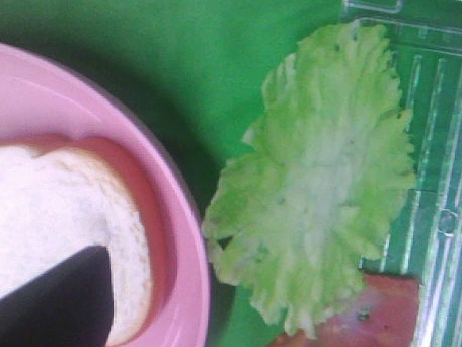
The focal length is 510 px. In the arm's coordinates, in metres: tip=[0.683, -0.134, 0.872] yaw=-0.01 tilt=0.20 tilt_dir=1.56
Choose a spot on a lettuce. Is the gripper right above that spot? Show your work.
Lettuce: at (308, 203)
Spot straight below the gripper: (303, 216)
Gap right in the image ≈ 0.001 m
Gap up in the image ≈ 0.004 m
Image right, in the arm's axes = (cos(yaw), sin(yaw)) = (cos(-0.01), sin(-0.01)) = (1.000, -0.010)
Image up, in the arm's axes = (-sin(yaw), cos(yaw)) = (0.010, 1.000)
Move = gap right × image right + gap up × image up = 0.001 × (1.000, -0.010) + 0.004 × (0.010, 1.000) = (0.001, 0.004) m
Target = tip + move = (0.683, -0.134) + (0.001, 0.004) = (0.684, -0.130) m
Distance to move = √(0.001² + 0.004²) = 0.004 m
Lined up (within 0.02 m)? 0.004 < 0.02, so yes
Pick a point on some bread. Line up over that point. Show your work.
Bread: at (56, 200)
Spot straight below the gripper: (303, 216)
Gap right in the image ≈ -0.103 m
Gap up in the image ≈ -0.004 m
Image right, in the arm's axes = (cos(yaw), sin(yaw)) = (cos(-0.01), sin(-0.01)) = (1.000, -0.010)
Image up, in the arm's axes = (-sin(yaw), cos(yaw)) = (0.010, 1.000)
Move = gap right × image right + gap up × image up = -0.103 × (1.000, -0.010) + (-0.004) × (0.010, 1.000) = (-0.103, -0.003) m
Target = tip + move = (0.683, -0.134) + (-0.103, -0.003) = (0.580, -0.137) m
Distance to move = √((-0.103)² + (-0.003)²) = 0.103 m
Lined up before moving (within 0.02 m)? 0.103 ≥ 0.02, so no
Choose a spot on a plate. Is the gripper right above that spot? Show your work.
Plate: at (33, 95)
Spot straight below the gripper: (303, 216)
Gap right in the image ≈ -0.116 m
Gap up in the image ≈ 0.039 m
Image right, in the arm's axes = (cos(yaw), sin(yaw)) = (cos(-0.01), sin(-0.01)) = (1.000, -0.010)
Image up, in the arm's axes = (-sin(yaw), cos(yaw)) = (0.010, 1.000)
Move = gap right × image right + gap up × image up = -0.116 × (1.000, -0.010) + 0.039 × (0.010, 1.000) = (-0.116, 0.040) m
Target = tip + move = (0.683, -0.134) + (-0.116, 0.040) = (0.567, -0.094) m
Distance to move = √((-0.116)² + 0.040²) = 0.123 m
Lined up (within 0.02 m)? 0.123 ≥ 0.02, so no
